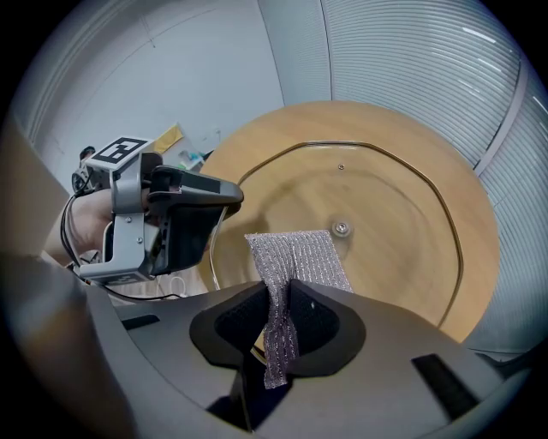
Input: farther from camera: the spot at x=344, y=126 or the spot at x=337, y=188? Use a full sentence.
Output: Looking at the spot at x=344, y=126 and the spot at x=337, y=188, the one further back is the spot at x=344, y=126.
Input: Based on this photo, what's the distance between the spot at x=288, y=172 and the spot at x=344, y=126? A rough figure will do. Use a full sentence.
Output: The real-world distance between the spot at x=288, y=172 and the spot at x=344, y=126 is approximately 284mm.
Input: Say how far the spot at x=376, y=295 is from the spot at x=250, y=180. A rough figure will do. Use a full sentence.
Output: The vector from the spot at x=376, y=295 to the spot at x=250, y=180 has a length of 309mm.
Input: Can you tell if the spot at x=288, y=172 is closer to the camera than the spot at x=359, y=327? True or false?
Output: False
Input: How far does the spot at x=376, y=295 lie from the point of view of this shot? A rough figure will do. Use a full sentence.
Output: The spot at x=376, y=295 is at a depth of 128mm.
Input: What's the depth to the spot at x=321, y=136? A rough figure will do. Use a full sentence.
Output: The picture puts the spot at x=321, y=136 at a depth of 326mm.
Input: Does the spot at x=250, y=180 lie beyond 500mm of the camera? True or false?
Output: False
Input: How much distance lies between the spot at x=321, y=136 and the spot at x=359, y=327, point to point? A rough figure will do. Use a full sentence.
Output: The vector from the spot at x=321, y=136 to the spot at x=359, y=327 has a length of 411mm.
